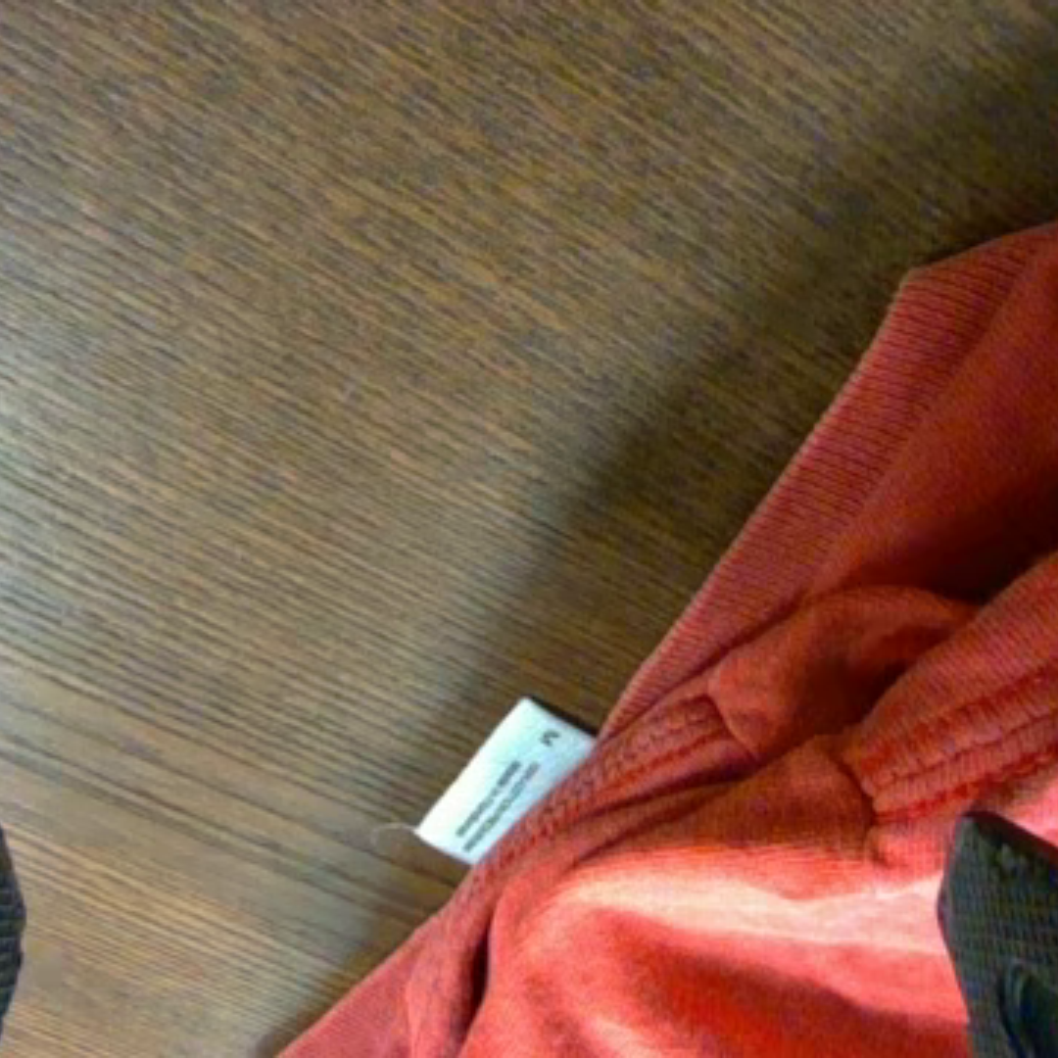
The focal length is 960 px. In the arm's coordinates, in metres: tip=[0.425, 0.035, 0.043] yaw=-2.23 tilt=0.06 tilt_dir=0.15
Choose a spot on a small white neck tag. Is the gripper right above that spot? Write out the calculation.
Small white neck tag: pixel (533, 750)
Going straight down, the gripper lands at: (499, 616)
Gap right in the image ≈ 0.006 m
Gap up in the image ≈ -0.024 m
Image right, in the arm's axes = (cos(yaw), sin(yaw)) = (cos(-2.23), sin(-2.23)) = (-0.612, -0.790)
Image up, in the arm's axes = (-sin(yaw), cos(yaw)) = (0.790, -0.612)
Move = gap right * image right + gap up * image up = 0.006 * (-0.612, -0.790) + (-0.024) * (0.790, -0.612) = (-0.023, 0.010) m
Target = tip + move = (0.425, 0.035) + (-0.023, 0.010) = (0.402, 0.045) m
Distance to move = sqrt((-0.023)^2 + 0.010^2) = 0.025 m
Lined up (within 0.02 m)? 0.025 >= 0.02, so no
